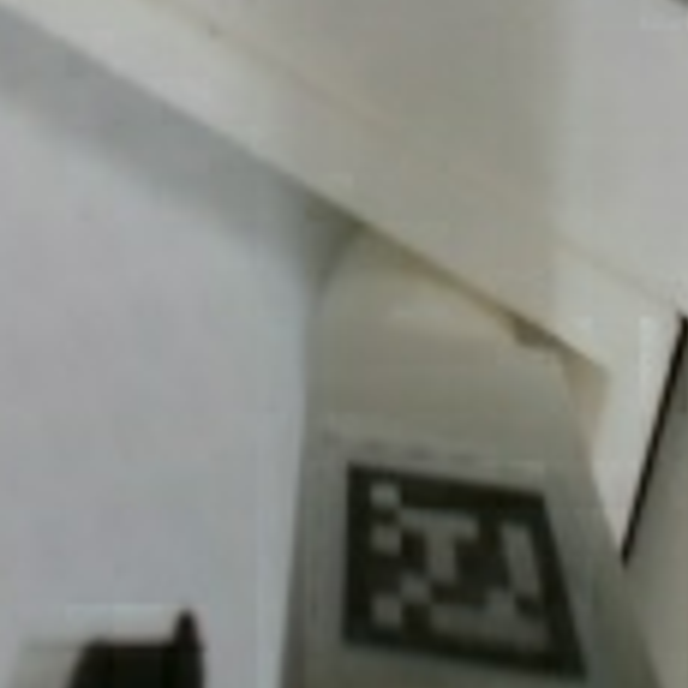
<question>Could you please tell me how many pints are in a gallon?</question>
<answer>Eight pints</answer>
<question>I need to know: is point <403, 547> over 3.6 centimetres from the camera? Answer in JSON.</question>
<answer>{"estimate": true}</answer>
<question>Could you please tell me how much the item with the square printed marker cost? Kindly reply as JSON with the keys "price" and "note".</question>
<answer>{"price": null, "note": "I can't tell the price from a photo."}</answer>
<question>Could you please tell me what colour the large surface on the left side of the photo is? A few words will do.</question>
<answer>Pale bluish grey</answer>
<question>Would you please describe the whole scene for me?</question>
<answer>This is a blurry close-up of pale, plain surfaces, with an off-white beam-like shape running diagonally across the upper part. Below it, a greyish piece carries a square black-and-white marker with a blocky pattern. A dark object pokes into view at the bottom left.</answer>
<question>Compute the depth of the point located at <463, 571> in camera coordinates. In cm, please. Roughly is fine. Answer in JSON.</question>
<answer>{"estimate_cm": 8}</answer>
